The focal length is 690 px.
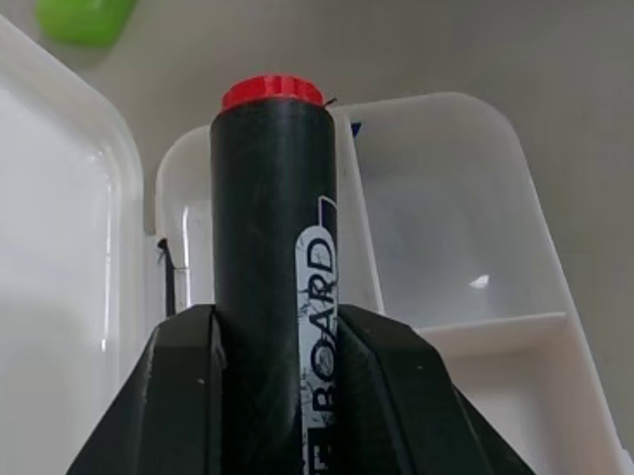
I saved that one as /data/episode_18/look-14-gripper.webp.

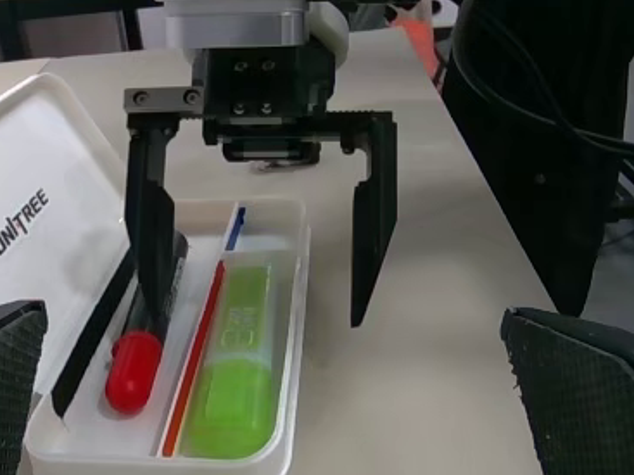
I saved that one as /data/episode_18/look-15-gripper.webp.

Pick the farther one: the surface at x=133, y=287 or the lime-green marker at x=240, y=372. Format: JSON {"value": "surface at x=133, y=287"}
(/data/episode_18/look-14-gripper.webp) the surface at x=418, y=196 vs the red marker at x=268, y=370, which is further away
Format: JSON {"value": "surface at x=418, y=196"}
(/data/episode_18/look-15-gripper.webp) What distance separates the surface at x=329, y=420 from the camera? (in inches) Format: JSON {"value_in": 9.4}
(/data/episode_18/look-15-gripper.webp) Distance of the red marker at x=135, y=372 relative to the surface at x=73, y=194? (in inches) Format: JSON {"value_in": 4.6}
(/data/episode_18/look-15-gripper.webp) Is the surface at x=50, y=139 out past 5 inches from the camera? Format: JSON {"value": true}
